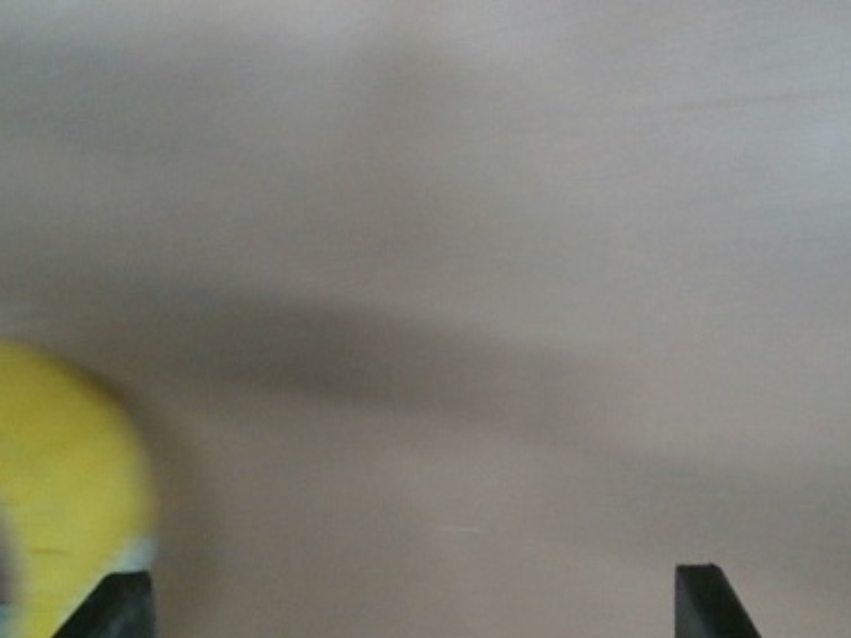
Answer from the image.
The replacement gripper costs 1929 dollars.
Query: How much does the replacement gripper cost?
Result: The replacement gripper costs 1929 dollars.
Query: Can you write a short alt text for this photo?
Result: A blurry close view from a gripper camera shows a plain surface with a yellow object at the left edge.
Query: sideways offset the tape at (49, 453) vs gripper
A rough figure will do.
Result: Left 106 mm
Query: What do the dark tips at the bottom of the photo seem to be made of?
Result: They look like black plastic or rubber, though the blur makes it hard to be certain.
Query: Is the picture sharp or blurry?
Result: It is blurry, with soft edges and little fine detail.
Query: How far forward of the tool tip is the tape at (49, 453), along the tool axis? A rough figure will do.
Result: About 80 mm
